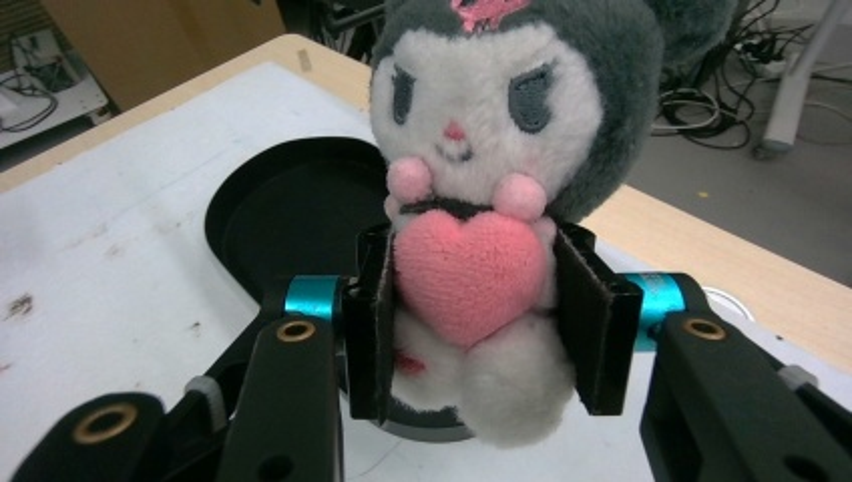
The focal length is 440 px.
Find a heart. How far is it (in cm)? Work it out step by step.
Pixel: (471, 266)
Endpoints: (409, 305), (529, 225)
Apparent size = sqrt((529 - 409)**2 + (305 - 225)**2) = 144 px
Real size ~ 2.9 cm
Depth = focal length * real size / apparent size = 440 * 2.9 / 144 = 8.9 cm
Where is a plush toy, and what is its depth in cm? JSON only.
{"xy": [515, 81], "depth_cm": 8.3}
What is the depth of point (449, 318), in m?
0.086
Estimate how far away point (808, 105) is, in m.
1.367
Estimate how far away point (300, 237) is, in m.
0.354
